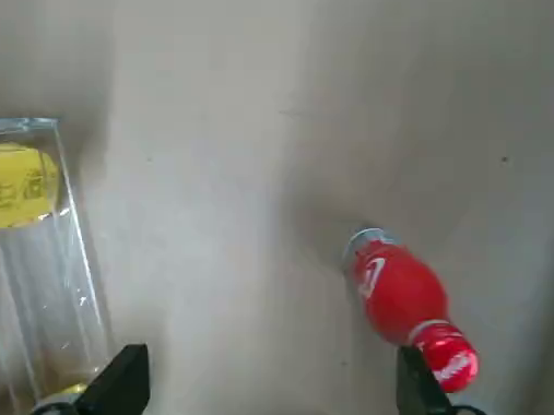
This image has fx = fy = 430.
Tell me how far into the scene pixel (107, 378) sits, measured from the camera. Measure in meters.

0.117 meters.

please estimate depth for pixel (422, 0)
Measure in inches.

13.1 inches.

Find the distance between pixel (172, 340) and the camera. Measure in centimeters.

38.9 centimeters.

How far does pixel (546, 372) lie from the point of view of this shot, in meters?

0.377 meters.

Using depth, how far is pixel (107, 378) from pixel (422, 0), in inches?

13.6 inches.

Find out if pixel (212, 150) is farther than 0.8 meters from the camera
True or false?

False.

